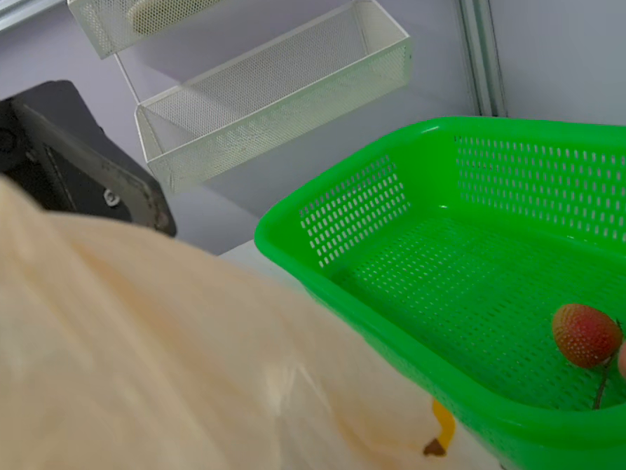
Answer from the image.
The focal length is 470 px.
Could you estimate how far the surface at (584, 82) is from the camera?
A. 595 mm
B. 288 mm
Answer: A
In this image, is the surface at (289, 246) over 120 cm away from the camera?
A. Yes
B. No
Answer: B
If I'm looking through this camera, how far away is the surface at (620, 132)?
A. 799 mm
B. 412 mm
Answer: B
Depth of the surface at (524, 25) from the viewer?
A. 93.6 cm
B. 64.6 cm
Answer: B
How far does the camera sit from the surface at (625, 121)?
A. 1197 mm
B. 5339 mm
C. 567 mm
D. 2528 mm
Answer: C
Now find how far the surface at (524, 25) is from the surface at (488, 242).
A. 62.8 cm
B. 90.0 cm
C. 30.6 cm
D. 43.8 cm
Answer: C
